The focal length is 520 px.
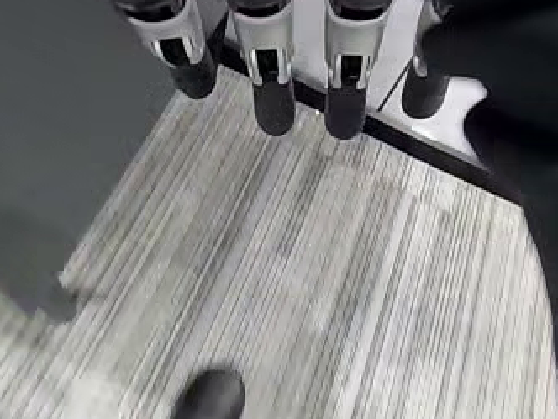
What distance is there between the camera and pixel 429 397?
62.7cm

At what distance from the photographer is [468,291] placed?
699 mm

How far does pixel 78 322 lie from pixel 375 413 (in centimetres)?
34.6

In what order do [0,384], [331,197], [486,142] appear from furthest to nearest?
[331,197] > [0,384] > [486,142]

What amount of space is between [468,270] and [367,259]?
15.2 cm

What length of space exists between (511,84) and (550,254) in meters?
0.03

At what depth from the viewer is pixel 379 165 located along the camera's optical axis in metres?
0.75

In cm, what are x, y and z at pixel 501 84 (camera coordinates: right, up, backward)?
(2.8, 1.5, -6.2)

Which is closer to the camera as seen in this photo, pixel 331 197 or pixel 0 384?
pixel 0 384

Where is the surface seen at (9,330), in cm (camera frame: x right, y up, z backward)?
(-27.2, -12.3, -55.4)

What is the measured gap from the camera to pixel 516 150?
0.07 metres

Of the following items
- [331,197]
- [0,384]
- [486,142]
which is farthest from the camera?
[331,197]

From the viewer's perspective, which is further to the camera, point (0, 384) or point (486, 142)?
point (0, 384)

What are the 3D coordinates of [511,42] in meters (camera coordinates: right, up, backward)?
(0.026, 0.018, -0.056)

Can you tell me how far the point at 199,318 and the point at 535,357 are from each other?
44.8 centimetres

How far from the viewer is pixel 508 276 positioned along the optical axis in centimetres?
72.6

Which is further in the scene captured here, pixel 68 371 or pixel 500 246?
pixel 500 246

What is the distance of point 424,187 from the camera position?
757 millimetres

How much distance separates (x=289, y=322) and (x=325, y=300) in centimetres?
5.4

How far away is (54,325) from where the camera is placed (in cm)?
56.6

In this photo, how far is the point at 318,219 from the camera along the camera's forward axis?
0.69 m

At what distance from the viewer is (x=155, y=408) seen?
556 mm

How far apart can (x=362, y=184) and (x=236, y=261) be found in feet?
0.71
